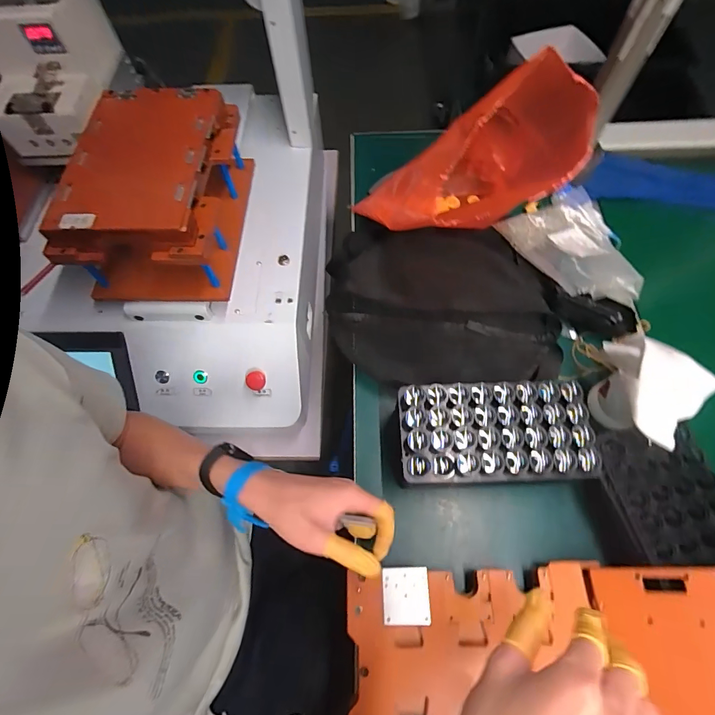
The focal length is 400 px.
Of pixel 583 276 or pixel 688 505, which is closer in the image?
pixel 688 505

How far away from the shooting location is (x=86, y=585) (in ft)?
0.86

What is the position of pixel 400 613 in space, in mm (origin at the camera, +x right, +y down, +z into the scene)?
(41, 245, 380)

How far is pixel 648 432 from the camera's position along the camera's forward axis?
0.38 metres

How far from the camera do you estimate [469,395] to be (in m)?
0.42

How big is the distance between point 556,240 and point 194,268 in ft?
1.66

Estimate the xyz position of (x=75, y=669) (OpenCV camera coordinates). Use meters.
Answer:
(-0.171, 0.189, 0.241)

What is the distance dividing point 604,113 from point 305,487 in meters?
0.65

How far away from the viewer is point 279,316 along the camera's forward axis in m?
0.59

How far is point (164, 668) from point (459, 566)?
28.4 cm

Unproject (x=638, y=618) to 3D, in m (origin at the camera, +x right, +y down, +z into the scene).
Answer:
(0.247, 0.230, 0.349)

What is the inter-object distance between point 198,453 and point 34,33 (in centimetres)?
58.5

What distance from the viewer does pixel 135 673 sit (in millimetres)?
276

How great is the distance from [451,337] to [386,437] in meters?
0.15

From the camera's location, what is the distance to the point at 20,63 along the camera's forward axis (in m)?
0.55

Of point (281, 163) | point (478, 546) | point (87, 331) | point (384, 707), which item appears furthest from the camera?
point (281, 163)

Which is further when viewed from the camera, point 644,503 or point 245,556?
point 245,556

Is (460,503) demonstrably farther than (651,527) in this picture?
Yes

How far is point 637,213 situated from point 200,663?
909mm

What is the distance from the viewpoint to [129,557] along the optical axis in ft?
1.01

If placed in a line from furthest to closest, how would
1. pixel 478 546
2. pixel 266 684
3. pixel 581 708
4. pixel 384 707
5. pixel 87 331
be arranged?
pixel 87 331 → pixel 266 684 → pixel 478 546 → pixel 384 707 → pixel 581 708

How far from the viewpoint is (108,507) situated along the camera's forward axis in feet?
0.97

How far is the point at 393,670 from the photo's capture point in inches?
14.27
